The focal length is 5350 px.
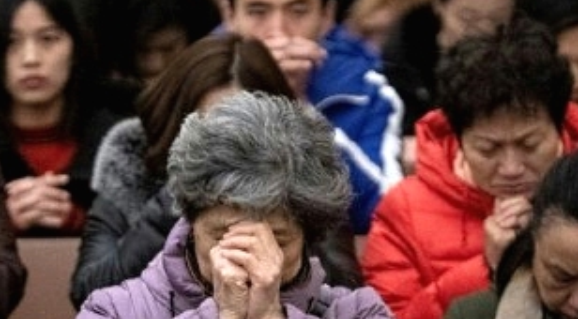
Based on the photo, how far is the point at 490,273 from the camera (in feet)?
40.1

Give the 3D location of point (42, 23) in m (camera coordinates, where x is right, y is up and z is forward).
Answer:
(-0.68, 0.37, 14.72)

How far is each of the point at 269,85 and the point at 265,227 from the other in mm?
2172

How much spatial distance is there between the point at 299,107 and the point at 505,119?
86.3 inches

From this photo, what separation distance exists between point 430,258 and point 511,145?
0.33 meters

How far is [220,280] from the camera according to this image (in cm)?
976

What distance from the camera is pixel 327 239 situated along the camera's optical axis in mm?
11676

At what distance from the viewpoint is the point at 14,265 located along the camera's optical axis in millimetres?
12309

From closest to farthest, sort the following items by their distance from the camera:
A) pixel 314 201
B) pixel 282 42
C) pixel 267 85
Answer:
pixel 314 201
pixel 267 85
pixel 282 42

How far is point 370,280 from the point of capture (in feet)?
41.3

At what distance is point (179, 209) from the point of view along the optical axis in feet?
33.4

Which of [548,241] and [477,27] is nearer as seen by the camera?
[548,241]

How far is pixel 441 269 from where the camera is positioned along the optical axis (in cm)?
1257

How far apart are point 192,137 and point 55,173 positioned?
14.6 ft

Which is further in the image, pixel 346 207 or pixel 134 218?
pixel 134 218

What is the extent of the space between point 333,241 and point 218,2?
4.72 meters

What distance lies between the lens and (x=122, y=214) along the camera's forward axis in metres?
12.5

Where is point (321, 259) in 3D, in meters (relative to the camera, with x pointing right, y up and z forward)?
(0.07, -0.22, 11.71)

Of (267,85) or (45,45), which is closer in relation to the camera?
(267,85)

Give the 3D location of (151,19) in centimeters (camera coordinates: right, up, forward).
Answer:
(-41, 42, 1596)

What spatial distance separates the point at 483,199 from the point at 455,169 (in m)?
0.15

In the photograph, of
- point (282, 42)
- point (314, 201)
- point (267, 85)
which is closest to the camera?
point (314, 201)

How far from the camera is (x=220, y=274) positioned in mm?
9752
